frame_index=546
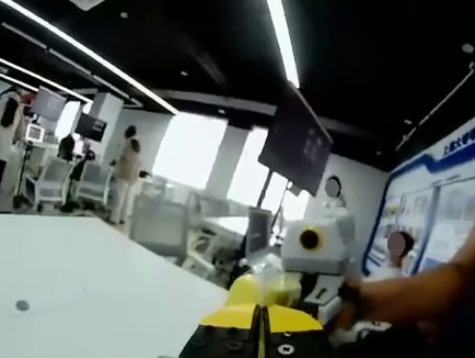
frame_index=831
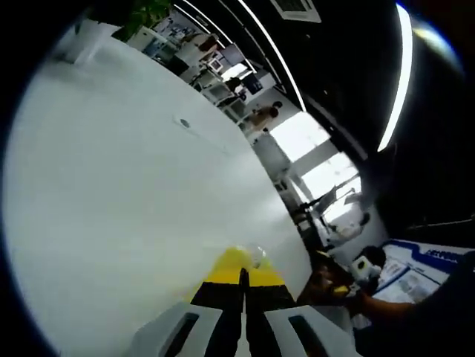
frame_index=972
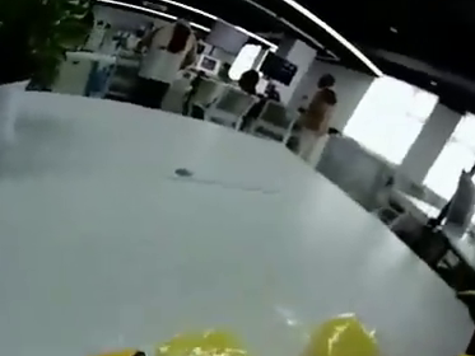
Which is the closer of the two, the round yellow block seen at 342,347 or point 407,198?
the round yellow block seen at 342,347

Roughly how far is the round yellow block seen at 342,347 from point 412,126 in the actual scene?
5.10 m

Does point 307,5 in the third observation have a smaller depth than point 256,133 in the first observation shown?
yes

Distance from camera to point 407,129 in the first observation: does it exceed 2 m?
yes

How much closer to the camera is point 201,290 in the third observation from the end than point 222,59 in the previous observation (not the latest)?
1.48 m

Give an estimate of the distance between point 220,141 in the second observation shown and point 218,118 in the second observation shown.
0.28 m

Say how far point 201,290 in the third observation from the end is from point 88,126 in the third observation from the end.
3.28 m

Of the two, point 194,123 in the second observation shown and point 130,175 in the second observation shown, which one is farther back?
point 194,123 in the second observation shown

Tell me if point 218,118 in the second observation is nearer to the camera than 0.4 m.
no

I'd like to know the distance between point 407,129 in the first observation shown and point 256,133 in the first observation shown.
3.05 m

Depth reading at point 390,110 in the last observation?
4.58 m

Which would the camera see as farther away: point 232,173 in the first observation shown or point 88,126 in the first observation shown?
point 232,173 in the first observation shown

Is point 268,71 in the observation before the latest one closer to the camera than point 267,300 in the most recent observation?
no

